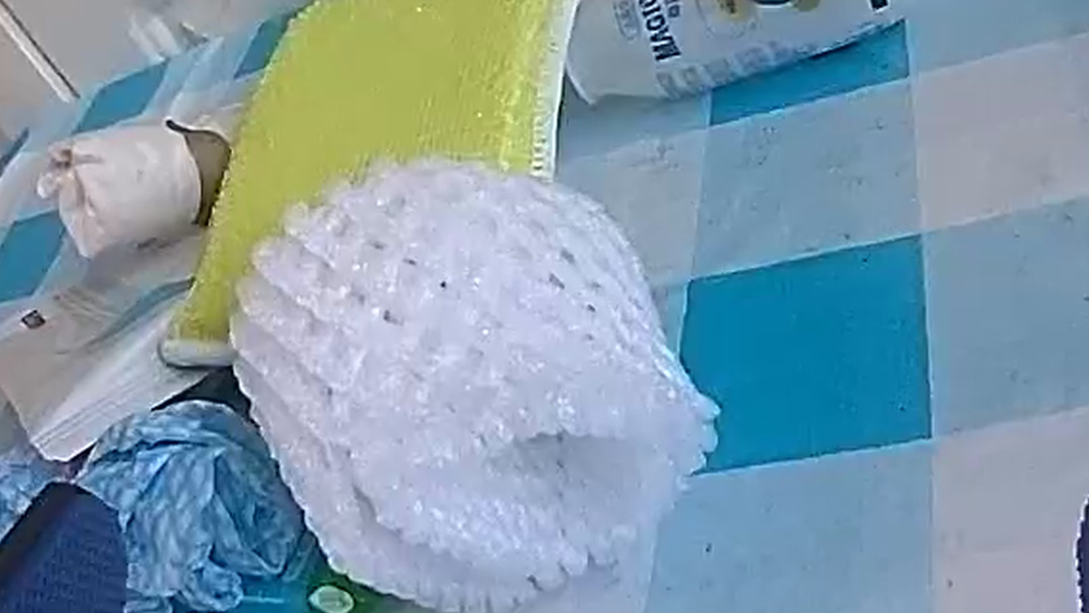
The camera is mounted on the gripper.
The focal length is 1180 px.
The breadth of the bubble-wrap wad is about 0.073m.
The camera is separated from the bubble-wrap wad by 0.189m.
Relative to the camera, the yellow sponge sits at a depth of 0.295m.
In the real scene, the yellow sponge at (414, 64) and the bubble-wrap wad at (479, 418) are separated by 0.128m, point to point.
